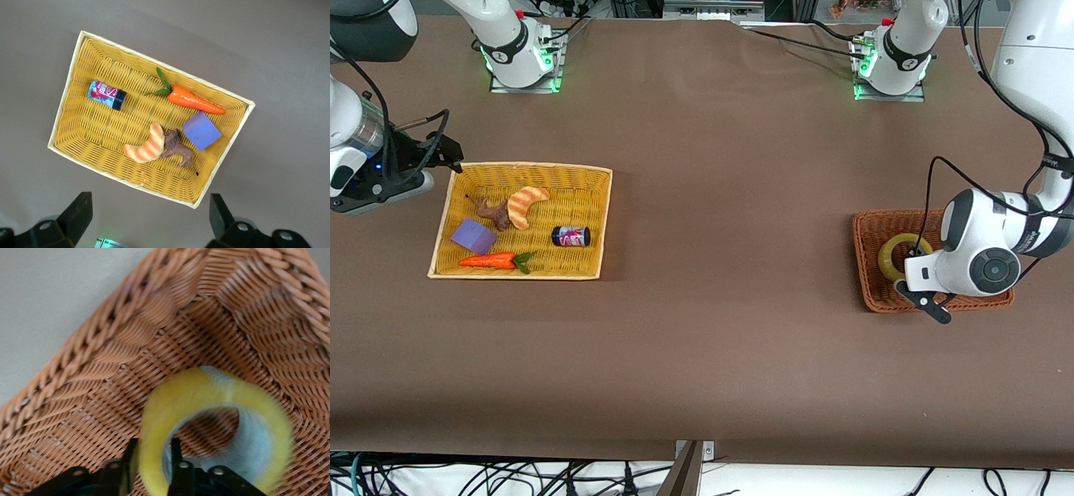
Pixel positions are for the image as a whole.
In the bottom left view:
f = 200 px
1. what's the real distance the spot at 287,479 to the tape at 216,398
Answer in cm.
I'd say 14.1 centimetres.
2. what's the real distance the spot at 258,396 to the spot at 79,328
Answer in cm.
I'd say 11.3 centimetres.
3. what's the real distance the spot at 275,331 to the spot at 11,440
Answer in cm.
I'd say 20.0 centimetres.
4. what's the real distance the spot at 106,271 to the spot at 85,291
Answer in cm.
I'd say 2.1 centimetres.
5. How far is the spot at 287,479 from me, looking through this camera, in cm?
It's 19.5 centimetres away.
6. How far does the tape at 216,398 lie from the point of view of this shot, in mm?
It's 128 millimetres away.
